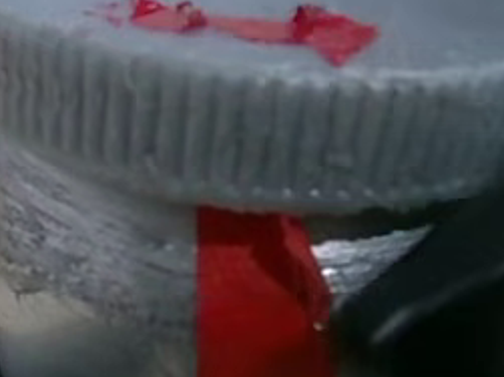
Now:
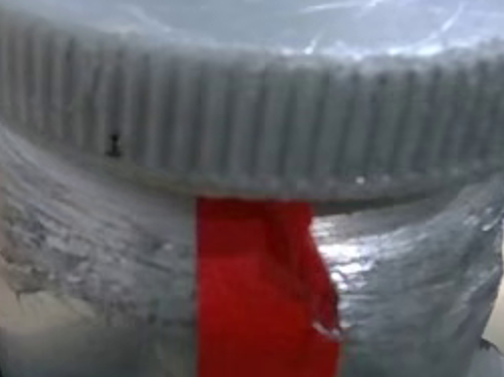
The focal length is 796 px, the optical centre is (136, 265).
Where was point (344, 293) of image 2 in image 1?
moved
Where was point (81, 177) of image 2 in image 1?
moved
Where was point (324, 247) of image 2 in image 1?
moved
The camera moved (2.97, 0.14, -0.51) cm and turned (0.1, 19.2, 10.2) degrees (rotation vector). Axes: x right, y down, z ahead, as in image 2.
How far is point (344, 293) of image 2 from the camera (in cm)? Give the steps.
In image 1: it moved, so can't triangulate
Depth ≈ 5.5 cm
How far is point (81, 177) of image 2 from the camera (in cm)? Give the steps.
In image 1: it moved, so can't triangulate
Depth ≈ 5.6 cm
